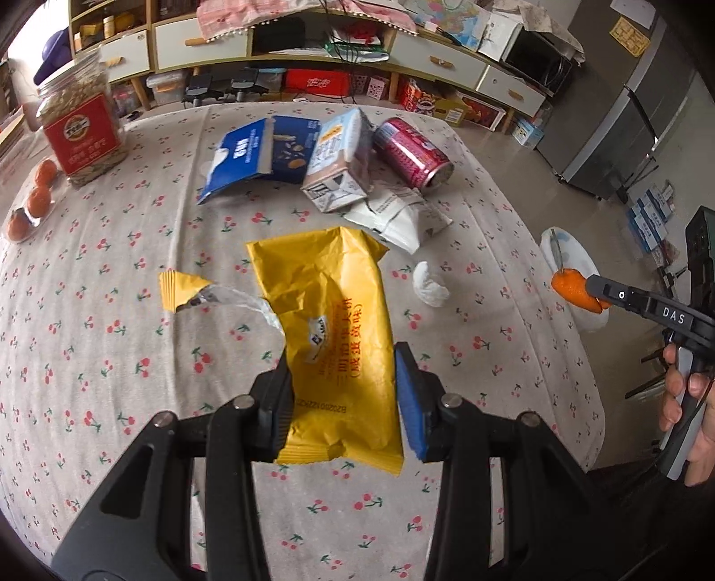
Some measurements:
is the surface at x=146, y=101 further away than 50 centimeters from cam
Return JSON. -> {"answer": true}
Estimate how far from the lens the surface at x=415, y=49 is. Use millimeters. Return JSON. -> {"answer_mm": 789}
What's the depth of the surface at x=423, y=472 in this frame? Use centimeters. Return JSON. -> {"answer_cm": 15.0}
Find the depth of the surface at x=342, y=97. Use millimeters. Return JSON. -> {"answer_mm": 996}
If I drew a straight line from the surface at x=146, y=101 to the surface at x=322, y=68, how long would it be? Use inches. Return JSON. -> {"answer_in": 30.2}
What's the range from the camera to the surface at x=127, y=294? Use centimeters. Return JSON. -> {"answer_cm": 16.1}
